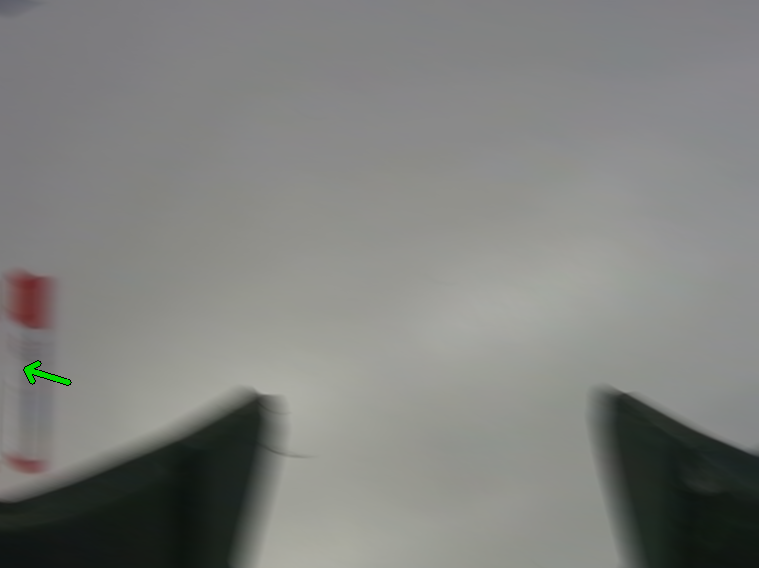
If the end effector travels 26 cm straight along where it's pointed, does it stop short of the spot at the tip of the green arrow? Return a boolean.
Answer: false
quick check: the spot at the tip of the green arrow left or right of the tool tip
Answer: left
